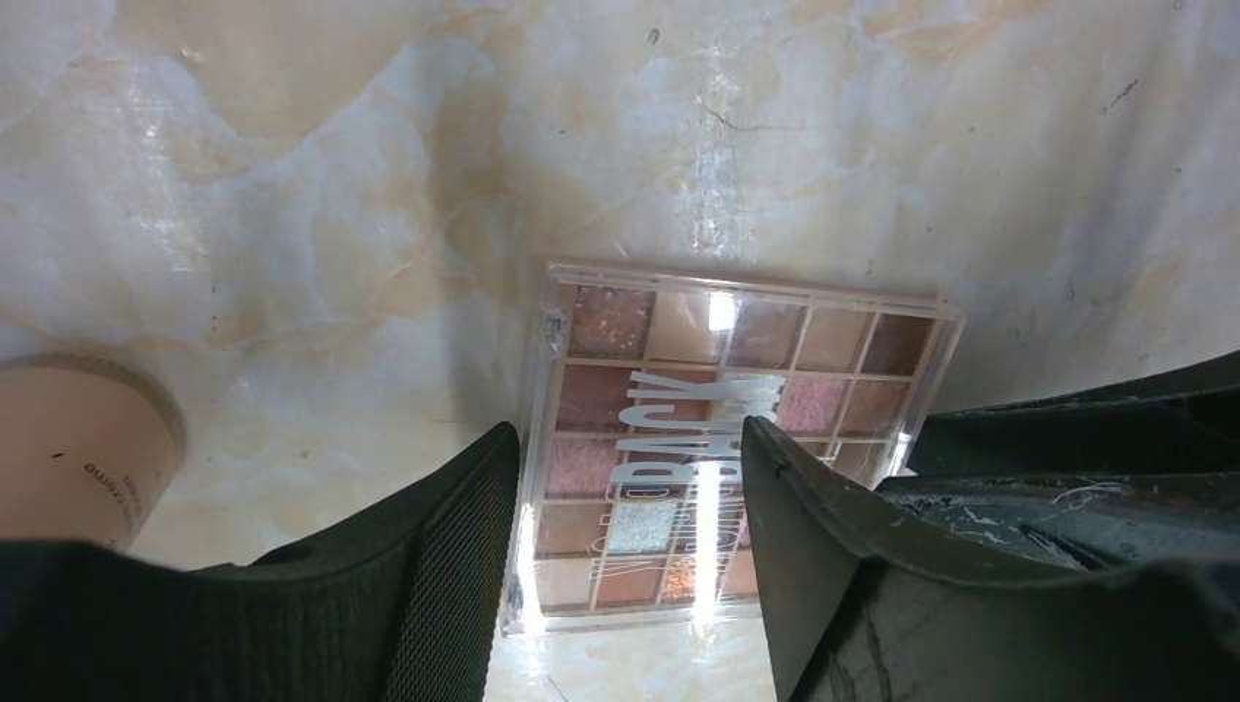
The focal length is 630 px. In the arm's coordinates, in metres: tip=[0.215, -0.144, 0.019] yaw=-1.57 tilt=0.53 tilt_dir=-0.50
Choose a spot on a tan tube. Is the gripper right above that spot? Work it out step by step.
Tan tube: pixel (92, 435)
Going straight down, the gripper lands at: (620, 415)
Error right in the image: about -0.098 m
Error up in the image: about 0.022 m (as if seen from straight overhead; perspective puts the point's pixel below the landing spot)
Image right, in the arm's axes = (cos(yaw), sin(yaw)) = (cos(-1.57), sin(-1.57)) = (0.001, -1.000)
Image up, in the arm's axes = (-sin(yaw), cos(yaw)) = (1.000, 0.001)
Move = error right * image right + error up * image up = -0.098 * (0.001, -1.000) + 0.022 * (1.000, 0.001) = (0.022, 0.098) m
Target = tip + move = (0.215, -0.144) + (0.022, 0.098) = (0.237, -0.046) m
Length of the move = sqrt(0.022^2 + 0.098^2) = 0.100 m
Lined up (within 0.02 m)? 0.100 >= 0.02, so no
